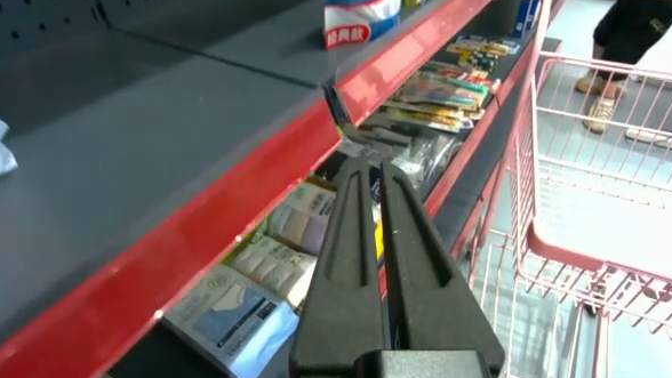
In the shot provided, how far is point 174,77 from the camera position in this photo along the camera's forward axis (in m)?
0.316

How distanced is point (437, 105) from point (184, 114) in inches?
31.12

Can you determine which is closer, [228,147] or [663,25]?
[228,147]

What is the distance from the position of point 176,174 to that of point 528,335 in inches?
43.16

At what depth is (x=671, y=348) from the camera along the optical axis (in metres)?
1.033

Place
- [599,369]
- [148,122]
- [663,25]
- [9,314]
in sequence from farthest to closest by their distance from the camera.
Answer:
[663,25] > [599,369] > [148,122] > [9,314]

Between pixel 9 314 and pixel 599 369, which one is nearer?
pixel 9 314

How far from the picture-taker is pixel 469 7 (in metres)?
0.489

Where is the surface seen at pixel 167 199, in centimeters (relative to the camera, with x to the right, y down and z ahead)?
(-8.9, 0.5, 20.3)

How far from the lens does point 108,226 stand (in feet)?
0.630

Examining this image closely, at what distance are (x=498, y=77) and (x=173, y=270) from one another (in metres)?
1.117

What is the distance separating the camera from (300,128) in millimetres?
264

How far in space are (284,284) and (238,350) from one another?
0.108 meters

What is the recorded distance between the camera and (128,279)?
185 mm

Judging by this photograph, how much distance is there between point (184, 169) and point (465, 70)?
3.516ft

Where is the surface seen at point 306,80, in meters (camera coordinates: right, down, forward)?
(-0.022, -0.084, 0.291)

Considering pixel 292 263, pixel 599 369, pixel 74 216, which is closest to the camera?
pixel 74 216

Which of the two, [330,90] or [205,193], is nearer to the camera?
[205,193]

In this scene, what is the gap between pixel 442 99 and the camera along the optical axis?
97.1cm

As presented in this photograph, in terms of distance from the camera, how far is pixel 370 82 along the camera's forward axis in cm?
32.3

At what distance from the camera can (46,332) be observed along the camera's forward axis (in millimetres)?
162

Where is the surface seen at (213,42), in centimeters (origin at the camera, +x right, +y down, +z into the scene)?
(-11.8, -14.2, 36.7)

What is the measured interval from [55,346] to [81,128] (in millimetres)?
158
